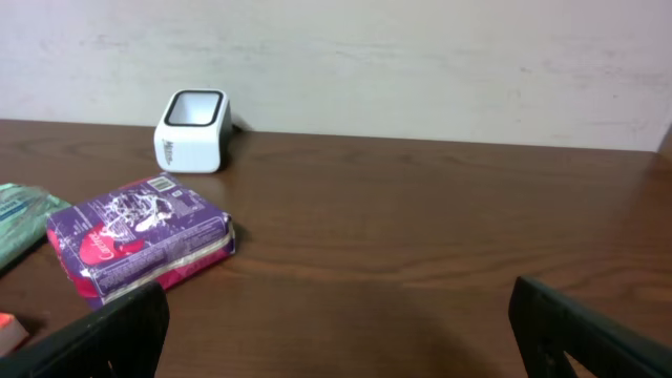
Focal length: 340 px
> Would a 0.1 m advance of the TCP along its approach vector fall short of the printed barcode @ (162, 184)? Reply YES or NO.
YES
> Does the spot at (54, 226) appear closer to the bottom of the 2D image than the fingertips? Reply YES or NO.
NO
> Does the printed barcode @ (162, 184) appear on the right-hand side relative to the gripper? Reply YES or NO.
NO
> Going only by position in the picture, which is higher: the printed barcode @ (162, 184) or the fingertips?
the printed barcode @ (162, 184)
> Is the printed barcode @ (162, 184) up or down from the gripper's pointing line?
down
